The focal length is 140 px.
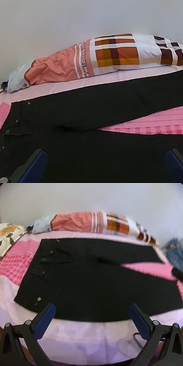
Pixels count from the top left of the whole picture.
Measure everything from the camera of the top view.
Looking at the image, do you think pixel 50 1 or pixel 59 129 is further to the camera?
pixel 50 1

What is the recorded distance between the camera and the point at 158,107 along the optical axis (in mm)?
368

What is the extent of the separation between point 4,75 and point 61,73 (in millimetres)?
536

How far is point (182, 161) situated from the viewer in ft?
0.239

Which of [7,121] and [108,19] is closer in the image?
[7,121]

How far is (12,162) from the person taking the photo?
0.296 metres

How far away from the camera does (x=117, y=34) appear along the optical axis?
2.027 ft

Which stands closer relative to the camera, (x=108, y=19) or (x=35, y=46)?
(x=108, y=19)

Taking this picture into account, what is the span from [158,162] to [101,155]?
126mm

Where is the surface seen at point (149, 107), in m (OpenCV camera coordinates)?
(0.165, 0.044, 0.377)

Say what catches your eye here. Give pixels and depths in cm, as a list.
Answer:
- patchwork pillow (119, 55): 55.5 cm

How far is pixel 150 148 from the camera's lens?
0.878 ft

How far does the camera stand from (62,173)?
0.855ft

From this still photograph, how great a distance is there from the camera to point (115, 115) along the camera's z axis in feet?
1.247

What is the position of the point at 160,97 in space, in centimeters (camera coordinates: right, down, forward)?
(21.3, 1.4, 40.2)

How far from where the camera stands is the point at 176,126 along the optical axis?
29.7 centimetres

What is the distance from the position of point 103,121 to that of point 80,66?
0.997ft

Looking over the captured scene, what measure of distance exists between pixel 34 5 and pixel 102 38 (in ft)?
1.394
